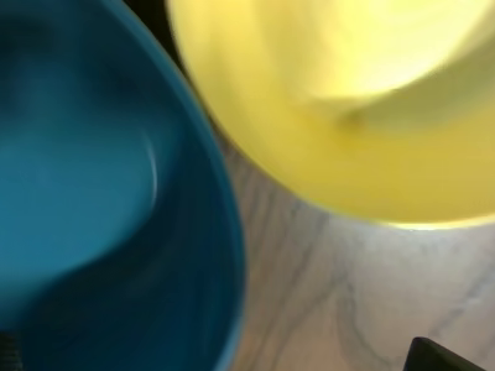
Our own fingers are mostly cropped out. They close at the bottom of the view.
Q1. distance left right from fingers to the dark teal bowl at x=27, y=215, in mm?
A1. Left by 75 mm.

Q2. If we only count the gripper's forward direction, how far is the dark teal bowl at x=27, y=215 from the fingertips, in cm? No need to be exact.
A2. 8 cm.

